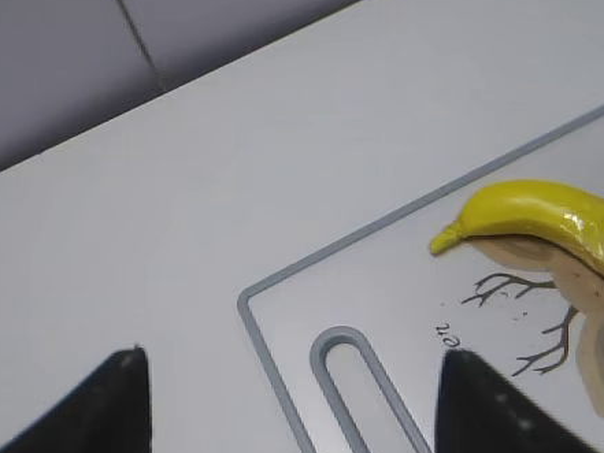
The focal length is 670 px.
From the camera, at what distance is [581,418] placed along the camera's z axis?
0.391 metres

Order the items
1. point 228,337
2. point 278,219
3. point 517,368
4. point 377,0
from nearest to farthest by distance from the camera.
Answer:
point 517,368, point 228,337, point 278,219, point 377,0

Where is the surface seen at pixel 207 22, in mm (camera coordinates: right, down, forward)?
(-84, -182, 595)

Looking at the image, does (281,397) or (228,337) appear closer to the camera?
(281,397)

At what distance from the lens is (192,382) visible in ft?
1.514

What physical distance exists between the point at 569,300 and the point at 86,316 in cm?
34.1

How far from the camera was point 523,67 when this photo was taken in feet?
1.752

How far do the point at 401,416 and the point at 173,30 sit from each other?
1.246 feet

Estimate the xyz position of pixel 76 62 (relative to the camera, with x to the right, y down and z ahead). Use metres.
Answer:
(-0.195, -0.142, 0.574)

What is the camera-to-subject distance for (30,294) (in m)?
0.533

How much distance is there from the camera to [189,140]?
0.578 m

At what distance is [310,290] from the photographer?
473 mm

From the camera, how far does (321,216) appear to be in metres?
0.506

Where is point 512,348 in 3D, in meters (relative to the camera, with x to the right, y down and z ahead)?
(0.129, 0.075, 0.419)

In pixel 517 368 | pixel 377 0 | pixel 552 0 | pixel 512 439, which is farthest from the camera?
pixel 377 0

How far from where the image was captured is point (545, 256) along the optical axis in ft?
1.458

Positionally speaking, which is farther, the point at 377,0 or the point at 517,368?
the point at 377,0

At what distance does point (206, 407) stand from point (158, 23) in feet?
1.077

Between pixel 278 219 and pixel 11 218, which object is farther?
pixel 11 218

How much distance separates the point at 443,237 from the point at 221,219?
0.174m

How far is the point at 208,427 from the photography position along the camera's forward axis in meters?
0.443

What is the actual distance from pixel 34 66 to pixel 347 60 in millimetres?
266

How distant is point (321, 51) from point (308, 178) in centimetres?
13.7
